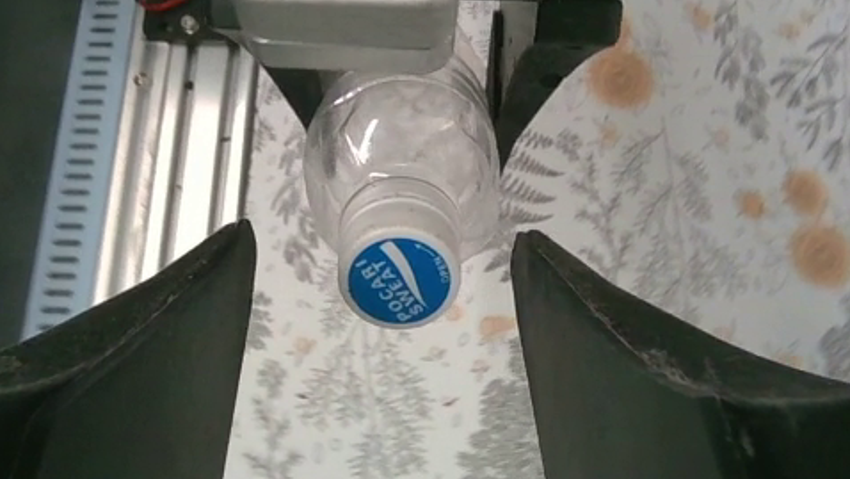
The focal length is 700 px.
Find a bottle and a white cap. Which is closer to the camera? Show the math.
Bottle: at (400, 152), depth ~ 18.8 cm
White cap: at (397, 273), depth ~ 16.1 cm
Comparison: 16.1 < 18.8
Closer: white cap
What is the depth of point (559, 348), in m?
0.109
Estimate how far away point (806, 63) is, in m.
0.493
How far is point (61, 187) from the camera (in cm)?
47.1
